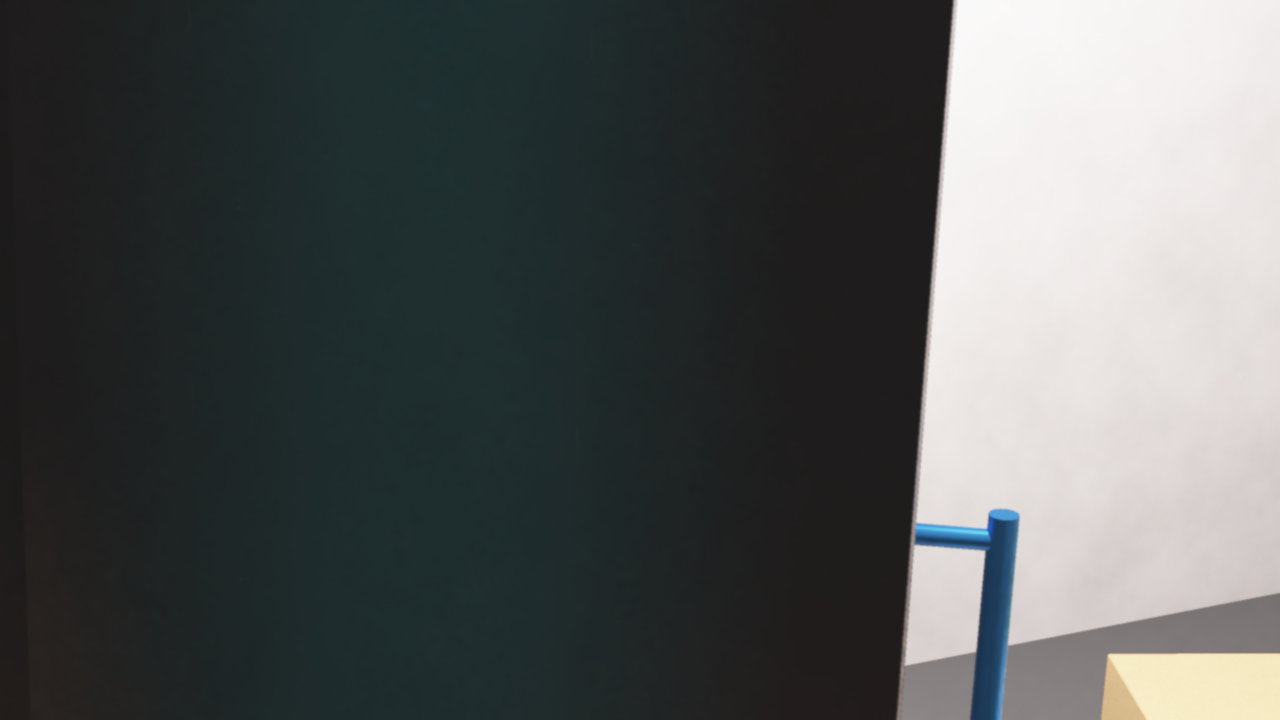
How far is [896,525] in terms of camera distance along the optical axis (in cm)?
69.7

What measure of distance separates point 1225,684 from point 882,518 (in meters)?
0.882

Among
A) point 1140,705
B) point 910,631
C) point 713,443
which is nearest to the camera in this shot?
point 713,443

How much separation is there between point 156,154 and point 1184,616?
1199 millimetres

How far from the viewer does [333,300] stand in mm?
707

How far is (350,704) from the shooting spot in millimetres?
742

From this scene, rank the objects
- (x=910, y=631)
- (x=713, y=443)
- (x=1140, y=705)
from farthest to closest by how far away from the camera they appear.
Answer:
(x=910, y=631) > (x=1140, y=705) > (x=713, y=443)

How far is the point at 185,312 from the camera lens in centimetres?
71.5

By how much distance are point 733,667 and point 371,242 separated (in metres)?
0.145

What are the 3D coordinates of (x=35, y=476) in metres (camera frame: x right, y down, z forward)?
(-0.162, 0.031, 0.738)

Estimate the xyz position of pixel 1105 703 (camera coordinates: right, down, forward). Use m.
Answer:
(0.264, 0.195, 1.564)

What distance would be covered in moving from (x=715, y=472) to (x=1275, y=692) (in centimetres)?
89.6

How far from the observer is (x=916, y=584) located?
1678 mm

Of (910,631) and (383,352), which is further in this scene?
(910,631)

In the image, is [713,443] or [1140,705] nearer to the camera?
[713,443]

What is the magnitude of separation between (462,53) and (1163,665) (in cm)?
96.4

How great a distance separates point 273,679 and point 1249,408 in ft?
3.709

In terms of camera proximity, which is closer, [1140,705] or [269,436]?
[269,436]

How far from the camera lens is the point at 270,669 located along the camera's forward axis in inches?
29.26

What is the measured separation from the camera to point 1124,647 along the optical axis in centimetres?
173.2

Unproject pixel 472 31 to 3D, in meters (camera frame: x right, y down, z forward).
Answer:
(-0.041, -0.081, 0.678)

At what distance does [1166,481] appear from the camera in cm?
174.8

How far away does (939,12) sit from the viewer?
65.5cm
